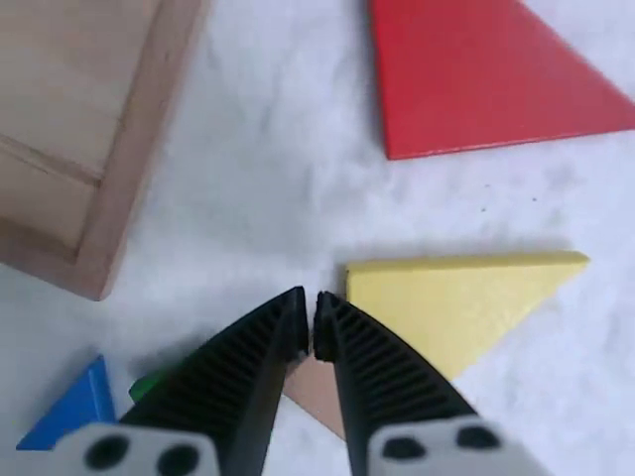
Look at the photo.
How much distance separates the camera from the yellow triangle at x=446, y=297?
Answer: About 128 millimeters.
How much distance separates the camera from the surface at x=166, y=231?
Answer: About 134 millimeters.
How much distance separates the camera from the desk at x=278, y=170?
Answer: About 128 millimeters.
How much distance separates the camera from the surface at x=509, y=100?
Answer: About 112 millimeters.
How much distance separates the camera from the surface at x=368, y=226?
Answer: About 131 millimeters.
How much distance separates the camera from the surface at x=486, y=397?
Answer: About 146 millimeters.
